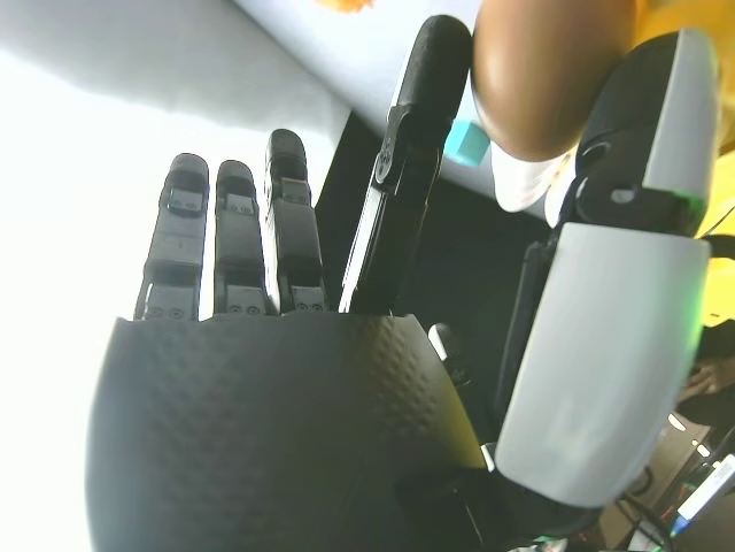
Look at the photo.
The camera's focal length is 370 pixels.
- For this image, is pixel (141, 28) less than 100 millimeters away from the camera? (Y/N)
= N
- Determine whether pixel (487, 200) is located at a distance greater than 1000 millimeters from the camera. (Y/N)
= N
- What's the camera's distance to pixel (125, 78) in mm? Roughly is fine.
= 244
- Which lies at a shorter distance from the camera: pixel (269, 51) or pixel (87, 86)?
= pixel (87, 86)
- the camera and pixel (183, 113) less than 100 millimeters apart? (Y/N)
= N
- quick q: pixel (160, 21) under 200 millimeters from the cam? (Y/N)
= N
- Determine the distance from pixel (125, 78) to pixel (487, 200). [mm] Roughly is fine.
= 511
